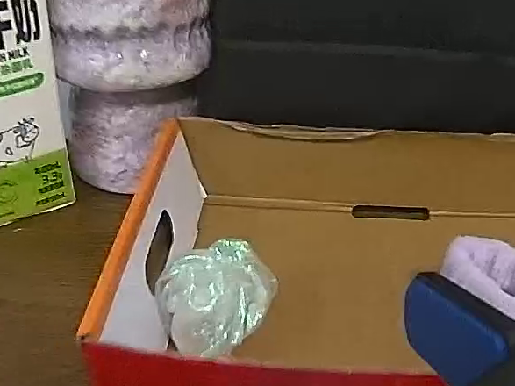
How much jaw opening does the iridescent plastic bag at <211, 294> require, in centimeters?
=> I'd estimate 6.4 centimeters.
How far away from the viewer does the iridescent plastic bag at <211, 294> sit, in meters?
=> Roughly 0.333 meters.
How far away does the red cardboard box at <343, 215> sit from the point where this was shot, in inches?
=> Roughly 18.8 inches.
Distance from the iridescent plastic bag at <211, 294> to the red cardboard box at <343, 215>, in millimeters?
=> 176 millimeters
